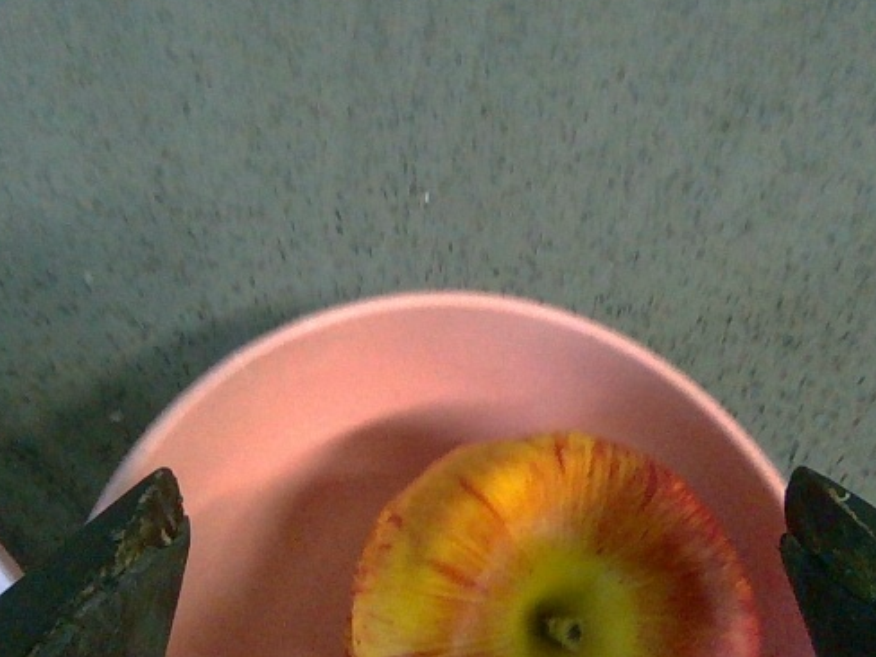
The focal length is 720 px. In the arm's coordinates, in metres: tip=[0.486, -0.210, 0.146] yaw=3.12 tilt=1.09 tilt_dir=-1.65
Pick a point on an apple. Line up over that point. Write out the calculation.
Apple: pixel (555, 596)
Where the gripper would land: (448, 515)
Error right in the picture ≈ 0.017 m
Error up in the picture ≈ -0.012 m
Picture right, in the arm's axes = (cos(yaw), sin(yaw)) = (cos(3.12), sin(3.12)) = (-1.000, 0.022)
Picture up, in the arm's axes = (-sin(yaw), cos(yaw)) = (-0.022, -1.000)
Move = error right · picture right + error up · picture up = 0.017 · (-1.000, 0.022) + (-0.012) · (-0.022, -1.000) = (-0.017, 0.012) m
Target = tip + move = (0.486, -0.210) + (-0.017, 0.012) = (0.469, -0.198) m
Distance to move = √((-0.017)² + 0.012²) = 0.021 m
Already lined up (within 0.02 m)? 0.021 ≥ 0.02, so no
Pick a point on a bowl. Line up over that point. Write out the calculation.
Bowl: pixel (284, 446)
Where the gripper would land: (448, 515)
Error right in the picture ≈ -0.028 m
Error up in the picture ≈ 0.022 m
Picture right, in the arm's axes = (cos(yaw), sin(yaw)) = (cos(3.12), sin(3.12)) = (-1.000, 0.022)
Picture up, in the arm's axes = (-sin(yaw), cos(yaw)) = (-0.022, -1.000)
Move = error right · picture right + error up · picture up = -0.028 · (-1.000, 0.022) + 0.022 · (-0.022, -1.000) = (0.028, -0.023) m
Target = tip + move = (0.486, -0.210) + (0.028, -0.023) = (0.514, -0.233) m
Distance to move = √(0.028² + (-0.023)²) = 0.036 m
Already lined up (within 0.02 m)? 0.036 ≥ 0.02, so no
